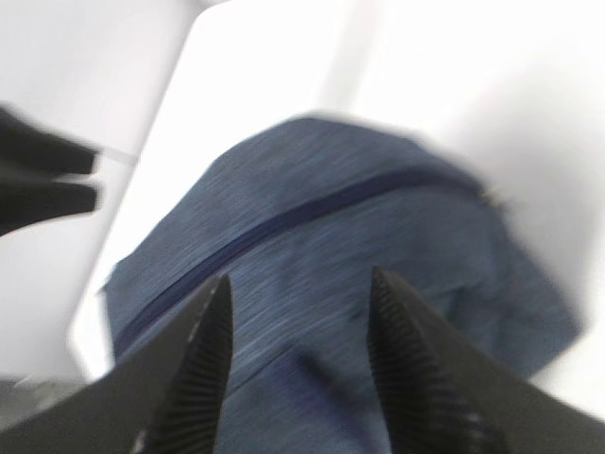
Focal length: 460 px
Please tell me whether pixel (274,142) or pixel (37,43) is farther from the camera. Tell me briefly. Farther: pixel (37,43)
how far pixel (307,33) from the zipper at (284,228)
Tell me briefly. Estimated: 0.453 meters.
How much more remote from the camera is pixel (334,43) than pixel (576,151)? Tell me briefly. By about 0.229 meters.
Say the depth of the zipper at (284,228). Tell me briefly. 0.195 meters.
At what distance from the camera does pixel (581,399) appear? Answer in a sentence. Pixel (581,399) sits about 0.267 meters away.
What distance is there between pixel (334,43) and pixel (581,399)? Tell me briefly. Estimated: 0.424 meters.
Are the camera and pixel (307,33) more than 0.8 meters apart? no
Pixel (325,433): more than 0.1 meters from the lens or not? yes
